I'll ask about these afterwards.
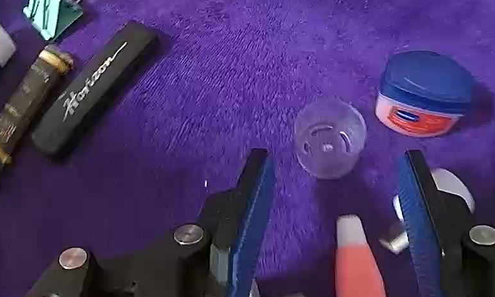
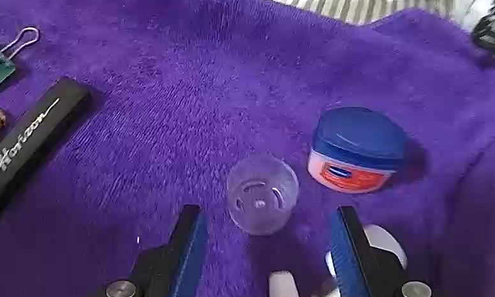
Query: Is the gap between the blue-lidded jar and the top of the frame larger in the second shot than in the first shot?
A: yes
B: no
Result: A
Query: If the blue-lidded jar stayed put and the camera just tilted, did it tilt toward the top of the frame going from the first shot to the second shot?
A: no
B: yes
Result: B
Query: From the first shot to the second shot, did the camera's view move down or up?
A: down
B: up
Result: B
